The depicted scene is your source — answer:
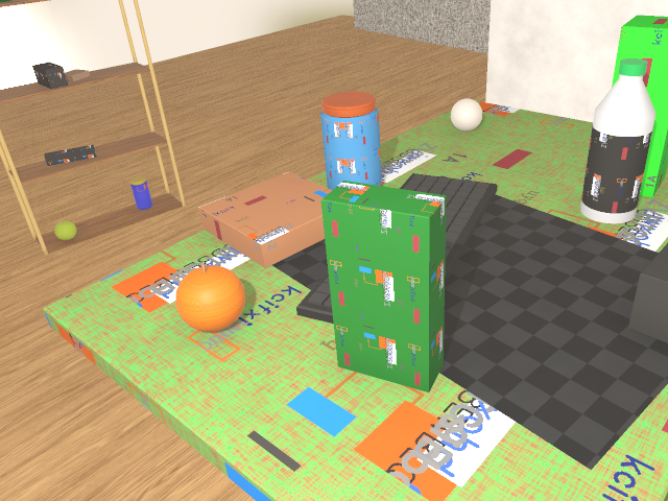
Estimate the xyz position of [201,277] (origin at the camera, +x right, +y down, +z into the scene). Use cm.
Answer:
(-13.1, 2.7, 60.3)

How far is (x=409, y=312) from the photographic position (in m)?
0.489

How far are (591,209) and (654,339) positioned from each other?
246mm

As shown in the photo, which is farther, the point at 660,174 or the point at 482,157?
the point at 482,157

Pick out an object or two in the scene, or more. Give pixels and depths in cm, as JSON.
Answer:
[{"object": "bottle", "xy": [619, 147], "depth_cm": 70.0}, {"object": "ball", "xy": [466, 114], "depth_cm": 103.6}]

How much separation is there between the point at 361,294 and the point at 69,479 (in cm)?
130.1

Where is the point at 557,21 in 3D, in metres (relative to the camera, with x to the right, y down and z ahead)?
(0.424, -0.434, 1.107)

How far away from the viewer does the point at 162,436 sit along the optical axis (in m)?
1.582

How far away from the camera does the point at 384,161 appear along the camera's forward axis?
0.982 meters

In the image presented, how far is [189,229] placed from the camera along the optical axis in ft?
8.413

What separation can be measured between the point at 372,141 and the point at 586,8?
55.1 cm

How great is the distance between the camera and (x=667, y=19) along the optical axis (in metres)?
0.743

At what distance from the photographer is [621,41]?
0.735 metres

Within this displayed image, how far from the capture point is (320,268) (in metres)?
0.716

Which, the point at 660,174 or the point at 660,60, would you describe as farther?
the point at 660,174

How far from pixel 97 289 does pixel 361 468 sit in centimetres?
41.1

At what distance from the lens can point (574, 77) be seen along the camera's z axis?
3.707 feet

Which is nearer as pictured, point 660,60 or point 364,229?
point 364,229
